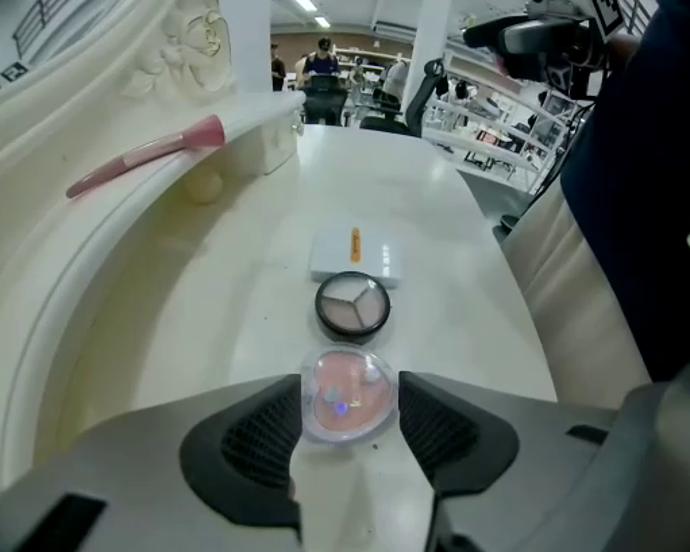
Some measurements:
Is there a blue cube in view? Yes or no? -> No.
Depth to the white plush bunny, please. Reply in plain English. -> There isn't a white plush bunny in this view.
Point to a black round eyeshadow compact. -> 353,307
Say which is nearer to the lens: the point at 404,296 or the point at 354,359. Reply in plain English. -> The point at 354,359 is the nearer one.
